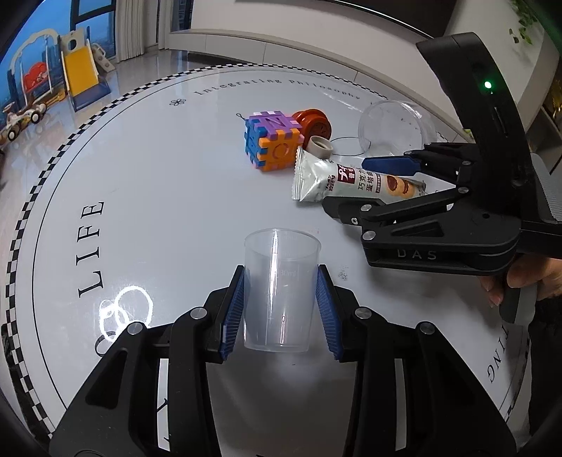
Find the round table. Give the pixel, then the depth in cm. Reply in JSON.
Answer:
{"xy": [158, 197], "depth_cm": 15.6}

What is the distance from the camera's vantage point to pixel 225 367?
10.0 centimetres

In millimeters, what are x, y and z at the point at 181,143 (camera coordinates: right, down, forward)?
(-107, -85, 199)

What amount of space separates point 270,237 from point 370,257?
0.059 m

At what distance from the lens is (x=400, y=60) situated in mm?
929

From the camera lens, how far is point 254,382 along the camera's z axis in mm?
98

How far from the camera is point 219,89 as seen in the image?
0.294 metres

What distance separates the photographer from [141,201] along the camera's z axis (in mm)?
150

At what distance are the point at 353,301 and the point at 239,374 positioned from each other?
7.7 cm

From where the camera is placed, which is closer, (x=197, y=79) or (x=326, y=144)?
(x=326, y=144)

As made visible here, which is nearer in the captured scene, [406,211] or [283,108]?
[406,211]

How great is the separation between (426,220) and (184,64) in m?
2.439

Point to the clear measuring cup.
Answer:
[281,288]

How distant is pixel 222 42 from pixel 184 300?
190.5 centimetres

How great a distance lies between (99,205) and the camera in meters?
0.138

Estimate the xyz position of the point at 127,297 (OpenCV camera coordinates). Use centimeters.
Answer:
(-10.0, 4.7, 10.8)

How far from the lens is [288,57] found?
109.6 cm

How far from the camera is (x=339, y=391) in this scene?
0.101m

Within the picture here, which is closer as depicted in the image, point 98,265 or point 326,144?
point 98,265
